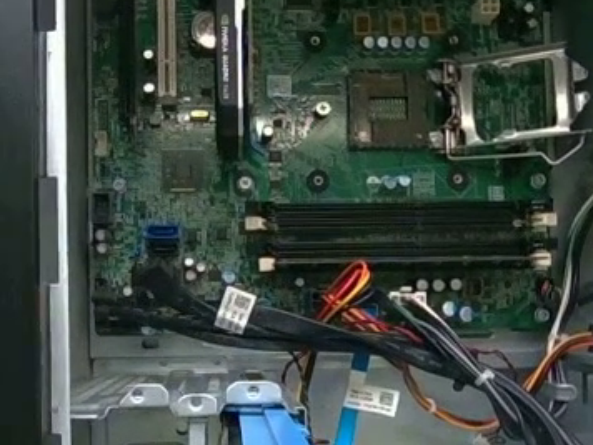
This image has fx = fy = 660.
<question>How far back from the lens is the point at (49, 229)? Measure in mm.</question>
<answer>From where the picture was taken, the point at (49, 229) is about 190 mm away.</answer>
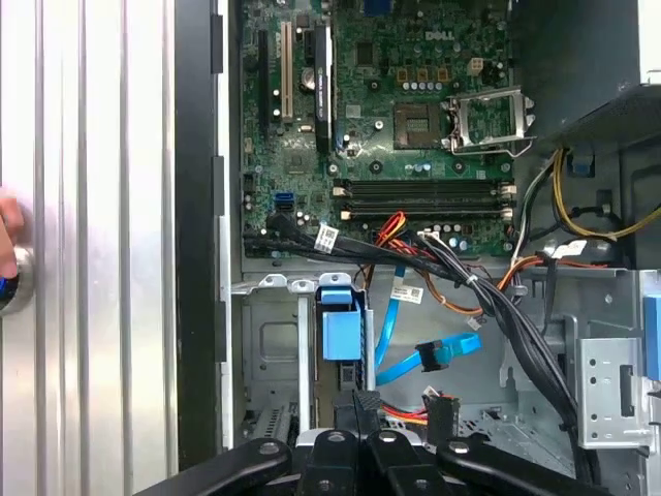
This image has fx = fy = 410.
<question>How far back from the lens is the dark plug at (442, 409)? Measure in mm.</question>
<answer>From where the picture was taken, the dark plug at (442, 409) is about 204 mm away.</answer>
